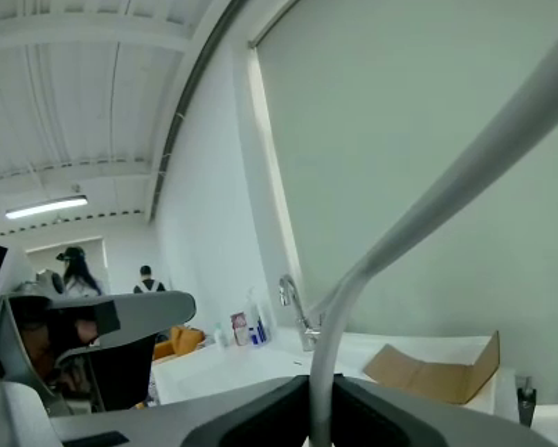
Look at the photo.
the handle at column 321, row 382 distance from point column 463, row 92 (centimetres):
77
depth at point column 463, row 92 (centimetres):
43
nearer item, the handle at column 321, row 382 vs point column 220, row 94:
handle at column 321, row 382
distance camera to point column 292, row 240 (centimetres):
100
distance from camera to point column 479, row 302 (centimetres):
38
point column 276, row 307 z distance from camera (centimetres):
85
